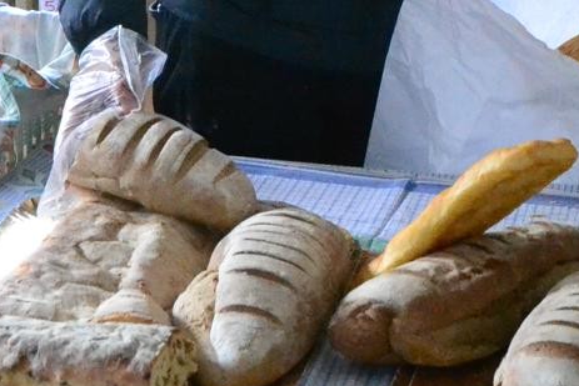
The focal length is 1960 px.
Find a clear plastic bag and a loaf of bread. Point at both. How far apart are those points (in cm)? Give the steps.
Clear plastic bag: at (100, 93), depth ≈ 261.2 cm
Loaf of bread: at (462, 295), depth ≈ 210.1 cm
Gap in the image plane ≈ 51.9 cm
Depth gap = 261.2 - 210.1 = 51.1 cm
Straight-line distance = sqrt(gap in the image plane^2 + depth gap^2) = sqrt(51.9^2 + 51.1^2) = 72.8 cm
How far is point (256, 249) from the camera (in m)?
2.145
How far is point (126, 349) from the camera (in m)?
1.956
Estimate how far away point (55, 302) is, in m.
2.122
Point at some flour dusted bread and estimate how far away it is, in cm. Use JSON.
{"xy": [61, 366], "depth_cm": 195.6}
